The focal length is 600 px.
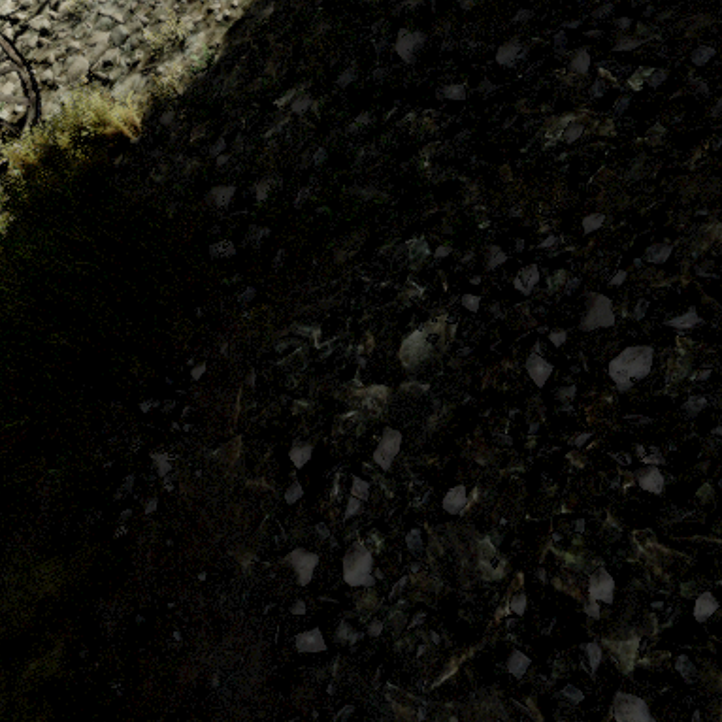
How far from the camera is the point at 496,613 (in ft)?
7.53

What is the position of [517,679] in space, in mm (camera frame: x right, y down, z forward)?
(605, 1232, 2151)

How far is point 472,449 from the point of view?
105 inches

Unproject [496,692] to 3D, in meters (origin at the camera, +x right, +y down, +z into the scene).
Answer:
(0.53, 1.29, 2.17)

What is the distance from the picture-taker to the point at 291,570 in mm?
2849

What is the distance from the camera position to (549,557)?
2.28m

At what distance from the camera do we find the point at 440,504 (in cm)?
262

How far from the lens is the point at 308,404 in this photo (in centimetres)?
322

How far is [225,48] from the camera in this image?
5075mm

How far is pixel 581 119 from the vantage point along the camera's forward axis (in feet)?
10.3

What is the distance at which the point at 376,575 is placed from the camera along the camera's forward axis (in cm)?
261

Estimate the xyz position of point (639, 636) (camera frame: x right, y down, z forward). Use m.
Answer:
(1.02, 1.02, 2.00)
